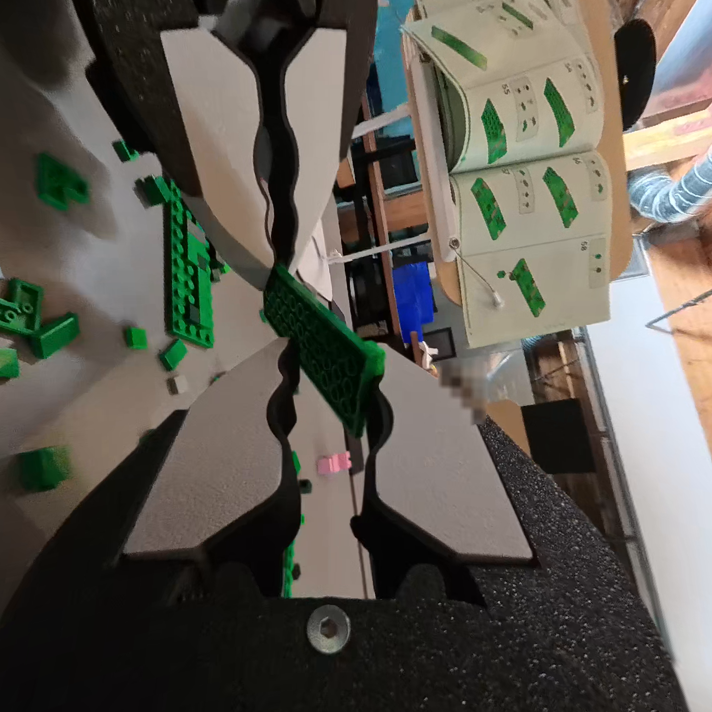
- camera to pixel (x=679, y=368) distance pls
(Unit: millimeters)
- It's 3486 mm away.
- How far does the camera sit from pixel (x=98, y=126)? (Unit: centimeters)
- Close to 14.7 cm.
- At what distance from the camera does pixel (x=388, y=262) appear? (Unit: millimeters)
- Its depth is about 1851 mm.
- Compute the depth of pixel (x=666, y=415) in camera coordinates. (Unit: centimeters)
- The depth is 343.6 cm.
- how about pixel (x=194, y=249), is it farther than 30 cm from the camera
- no
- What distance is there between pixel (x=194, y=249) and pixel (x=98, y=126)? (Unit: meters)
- Close to 0.060 m.
